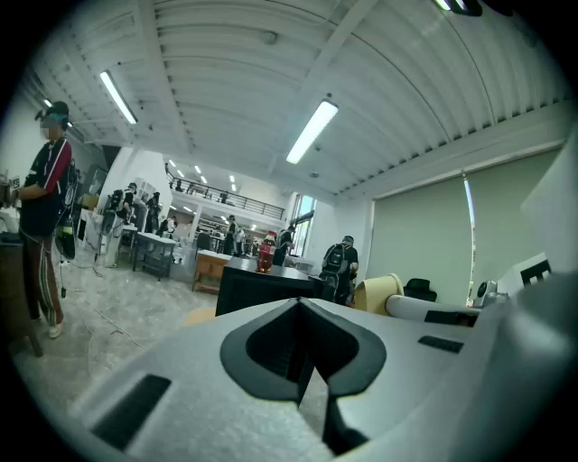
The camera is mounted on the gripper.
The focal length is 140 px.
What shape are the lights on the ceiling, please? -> The ceiling lights are long, narrow rectangles.
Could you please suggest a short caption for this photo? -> Wide-angle view of a busy indoor workspace
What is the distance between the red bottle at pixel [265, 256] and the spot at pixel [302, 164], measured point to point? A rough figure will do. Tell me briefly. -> Close to 8 feet.
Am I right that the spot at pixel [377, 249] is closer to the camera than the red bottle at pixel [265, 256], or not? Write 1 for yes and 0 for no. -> 0
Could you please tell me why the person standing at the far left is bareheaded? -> The person at the far left is actually wearing a dark cap.
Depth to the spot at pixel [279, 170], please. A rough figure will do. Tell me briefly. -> It's roughly 10 feet from the lens.
